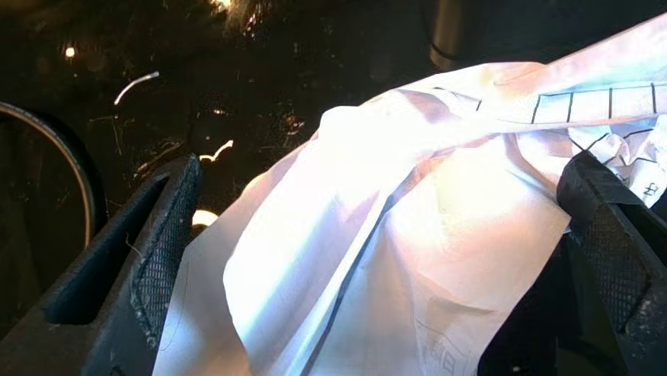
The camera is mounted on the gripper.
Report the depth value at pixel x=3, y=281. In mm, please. 179 mm or so.
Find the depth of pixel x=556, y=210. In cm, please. 10.4 cm from the camera.
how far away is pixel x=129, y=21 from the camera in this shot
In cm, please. 17.1 cm.
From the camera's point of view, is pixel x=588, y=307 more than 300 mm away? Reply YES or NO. NO.
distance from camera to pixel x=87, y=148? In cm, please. About 17.2 cm from the camera.
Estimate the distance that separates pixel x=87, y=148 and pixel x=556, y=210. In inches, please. ~6.0 in
